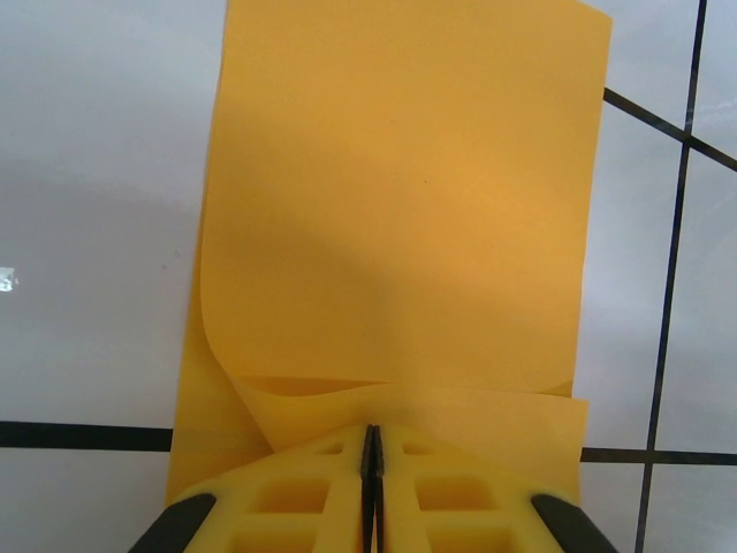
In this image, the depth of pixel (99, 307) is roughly 3 in.
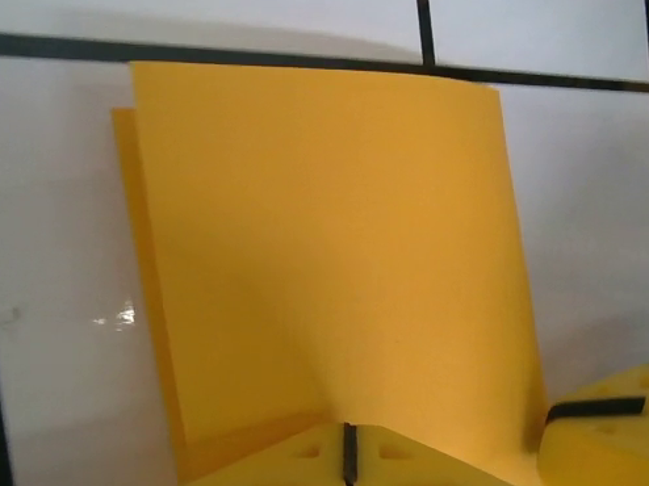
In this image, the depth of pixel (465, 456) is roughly 5 in.
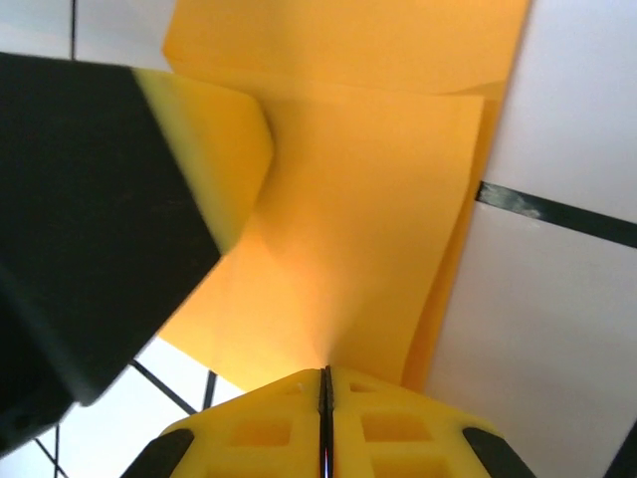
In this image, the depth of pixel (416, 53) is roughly 3 in.
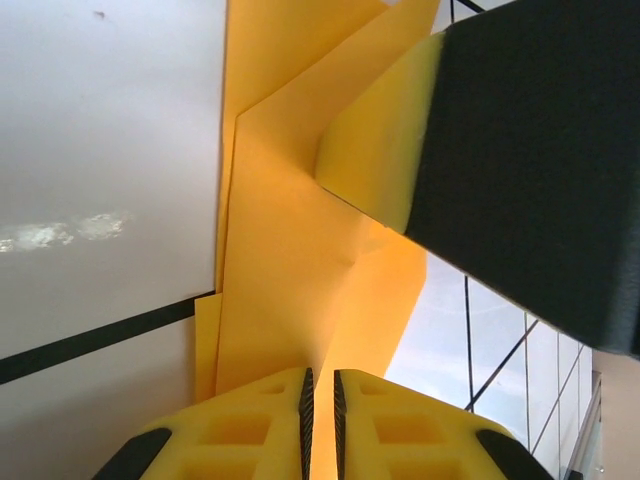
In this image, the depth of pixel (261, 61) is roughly 4 in.
